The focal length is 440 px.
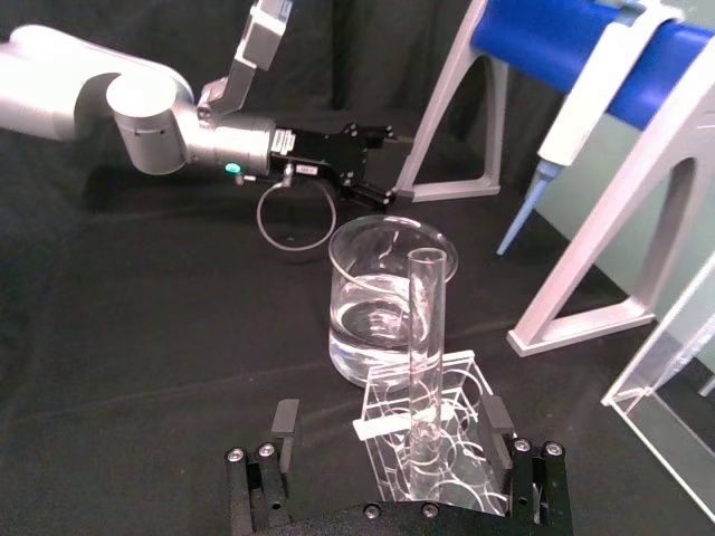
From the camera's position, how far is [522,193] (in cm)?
109.0

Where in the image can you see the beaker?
[385,302]

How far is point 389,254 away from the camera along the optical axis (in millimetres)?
377

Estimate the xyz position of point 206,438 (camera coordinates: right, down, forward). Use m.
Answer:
(-0.114, 0.128, 0.331)

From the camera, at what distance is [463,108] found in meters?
0.947

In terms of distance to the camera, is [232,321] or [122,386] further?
[232,321]

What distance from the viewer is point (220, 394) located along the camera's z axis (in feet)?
1.182

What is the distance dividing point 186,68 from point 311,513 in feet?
2.476

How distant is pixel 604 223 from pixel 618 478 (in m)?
0.195

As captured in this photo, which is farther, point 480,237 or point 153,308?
point 480,237

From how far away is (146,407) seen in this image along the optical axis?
0.346 meters

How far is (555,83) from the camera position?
39.4cm

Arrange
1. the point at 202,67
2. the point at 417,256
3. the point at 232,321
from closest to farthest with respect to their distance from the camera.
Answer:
the point at 417,256 < the point at 232,321 < the point at 202,67

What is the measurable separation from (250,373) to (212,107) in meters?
0.242

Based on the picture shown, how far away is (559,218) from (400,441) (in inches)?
33.11

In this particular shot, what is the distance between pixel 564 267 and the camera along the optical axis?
37.4cm

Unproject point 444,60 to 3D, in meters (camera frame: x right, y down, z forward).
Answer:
(0.172, -0.409, 0.860)

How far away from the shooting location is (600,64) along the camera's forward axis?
1.062 feet

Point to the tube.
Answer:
(426, 346)
